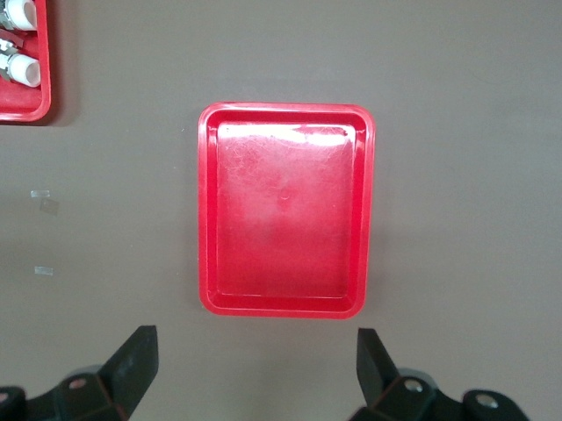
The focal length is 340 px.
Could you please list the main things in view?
Two red trays, white-ended items, small tape pieces, black gripper parts
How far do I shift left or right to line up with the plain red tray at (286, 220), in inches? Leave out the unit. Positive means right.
0.8
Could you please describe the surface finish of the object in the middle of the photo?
It has a smooth, glossy finish with a bright reflection near its top edge.
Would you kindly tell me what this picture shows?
The picture shows an empty red tray on a grey surface, with part of another red tray holding white-ended items at the top left and two black gripper parts at the bottom.
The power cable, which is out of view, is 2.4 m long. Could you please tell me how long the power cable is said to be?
2.4 m
